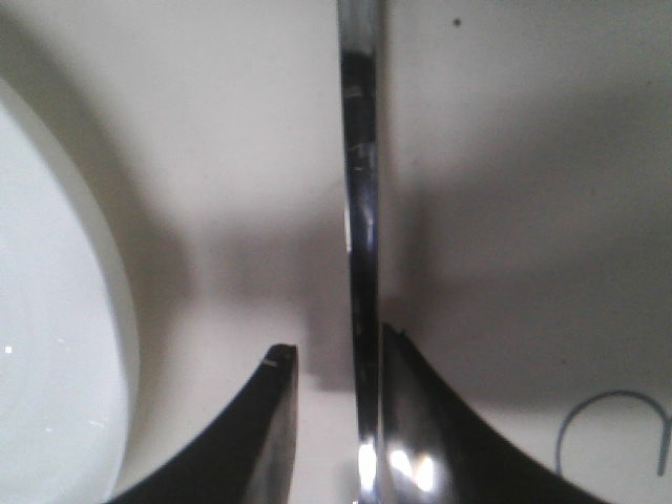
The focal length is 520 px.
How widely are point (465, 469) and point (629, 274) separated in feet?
0.24

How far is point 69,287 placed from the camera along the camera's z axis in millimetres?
137

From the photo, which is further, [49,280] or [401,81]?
[49,280]

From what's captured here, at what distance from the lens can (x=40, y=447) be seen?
0.516ft

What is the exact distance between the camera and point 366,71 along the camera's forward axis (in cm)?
11.0

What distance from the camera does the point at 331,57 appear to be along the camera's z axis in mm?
114

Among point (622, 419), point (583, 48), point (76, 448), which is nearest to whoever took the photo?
point (583, 48)

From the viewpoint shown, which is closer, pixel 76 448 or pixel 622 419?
pixel 622 419

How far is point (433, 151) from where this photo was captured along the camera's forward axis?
116mm

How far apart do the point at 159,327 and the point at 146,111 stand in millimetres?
57

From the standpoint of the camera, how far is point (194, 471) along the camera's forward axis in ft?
0.23

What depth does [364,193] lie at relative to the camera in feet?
0.39

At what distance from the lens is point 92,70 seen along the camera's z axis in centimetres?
12.3

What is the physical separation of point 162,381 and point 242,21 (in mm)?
98

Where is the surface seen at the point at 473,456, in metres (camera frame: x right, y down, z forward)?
(0.019, 0.029, 0.071)

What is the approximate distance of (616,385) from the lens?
12.4 cm

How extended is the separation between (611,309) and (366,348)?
0.188 ft

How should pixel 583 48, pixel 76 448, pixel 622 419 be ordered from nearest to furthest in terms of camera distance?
pixel 583 48 → pixel 622 419 → pixel 76 448

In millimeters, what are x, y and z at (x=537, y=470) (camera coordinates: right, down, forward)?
(26, 30, 67)

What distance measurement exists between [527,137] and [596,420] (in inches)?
2.83

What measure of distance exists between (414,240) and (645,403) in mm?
67

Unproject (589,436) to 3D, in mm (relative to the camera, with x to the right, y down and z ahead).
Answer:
(64, 49, 129)

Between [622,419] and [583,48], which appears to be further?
[622,419]
